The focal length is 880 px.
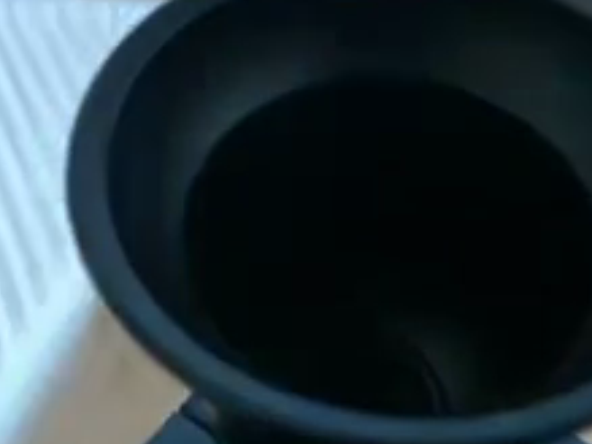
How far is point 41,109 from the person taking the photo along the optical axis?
0.403m

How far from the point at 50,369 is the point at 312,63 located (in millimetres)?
244

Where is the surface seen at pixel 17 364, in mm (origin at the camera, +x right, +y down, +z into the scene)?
(-96, 49, 297)

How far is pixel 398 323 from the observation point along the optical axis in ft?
0.304

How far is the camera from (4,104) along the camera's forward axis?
0.409m

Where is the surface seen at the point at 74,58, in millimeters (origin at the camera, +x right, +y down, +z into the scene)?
(-110, -81, 427)

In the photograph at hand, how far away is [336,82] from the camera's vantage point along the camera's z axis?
8.0 cm

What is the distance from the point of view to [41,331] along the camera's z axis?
307 millimetres

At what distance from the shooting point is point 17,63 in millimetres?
432

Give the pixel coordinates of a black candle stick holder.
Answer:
(409, 215)

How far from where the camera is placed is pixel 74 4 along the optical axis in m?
0.455

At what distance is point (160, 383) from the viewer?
0.475 m
